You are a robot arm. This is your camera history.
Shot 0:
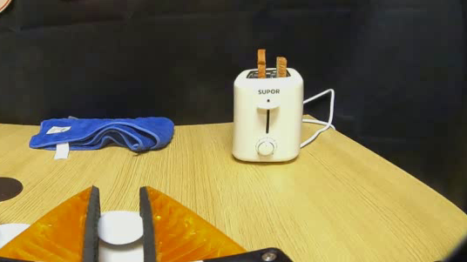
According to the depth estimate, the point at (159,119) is 62 cm from the camera.
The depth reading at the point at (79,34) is 51 cm.
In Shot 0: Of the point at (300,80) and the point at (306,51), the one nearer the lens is the point at (300,80).
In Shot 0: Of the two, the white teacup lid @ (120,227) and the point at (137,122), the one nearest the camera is the white teacup lid @ (120,227).
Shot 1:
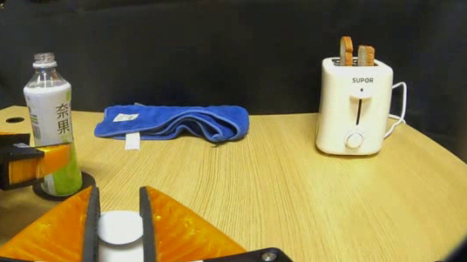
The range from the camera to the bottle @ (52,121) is 27 cm.
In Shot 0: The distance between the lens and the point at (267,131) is 44 cm.
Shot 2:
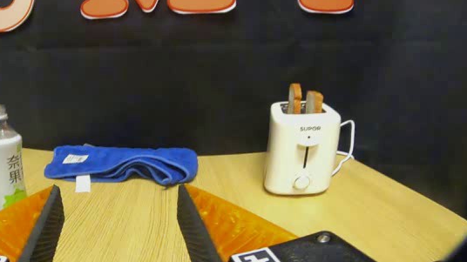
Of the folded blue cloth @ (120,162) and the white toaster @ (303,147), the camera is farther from the folded blue cloth.
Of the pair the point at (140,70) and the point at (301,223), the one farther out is the point at (140,70).
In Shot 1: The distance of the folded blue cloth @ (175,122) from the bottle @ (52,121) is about 29 cm.
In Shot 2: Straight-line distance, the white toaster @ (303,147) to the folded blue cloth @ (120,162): 33 cm.
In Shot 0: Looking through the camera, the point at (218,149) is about 53 cm away.
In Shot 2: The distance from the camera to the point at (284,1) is 52 cm.
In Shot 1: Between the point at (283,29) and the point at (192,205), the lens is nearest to the point at (192,205).
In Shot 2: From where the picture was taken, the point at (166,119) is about 59 cm away.
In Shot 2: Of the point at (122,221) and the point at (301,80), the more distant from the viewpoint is the point at (301,80).
